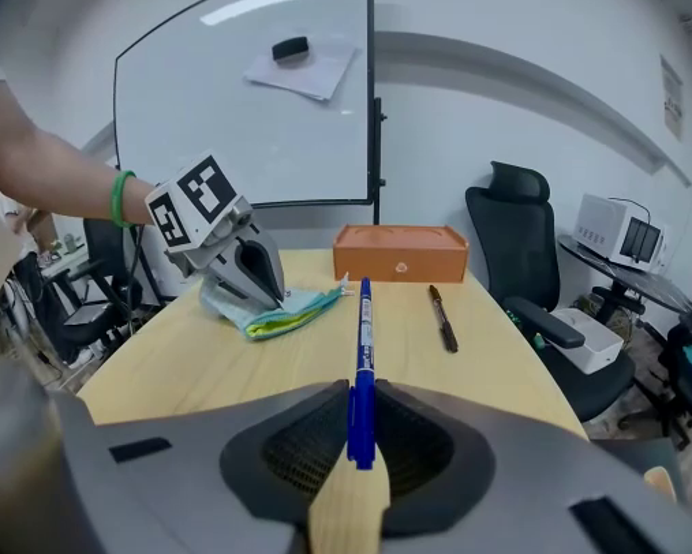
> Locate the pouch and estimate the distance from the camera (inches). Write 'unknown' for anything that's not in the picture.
287,313, 10 inches
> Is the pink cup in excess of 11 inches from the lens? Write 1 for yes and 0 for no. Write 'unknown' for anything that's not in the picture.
unknown
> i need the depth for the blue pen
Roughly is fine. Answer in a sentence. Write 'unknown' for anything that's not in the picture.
The estimated depth of the blue pen from the camera is 5 inches.
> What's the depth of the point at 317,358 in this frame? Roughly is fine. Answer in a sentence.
The photo places the point at 317,358 at a depth of 9 inches.
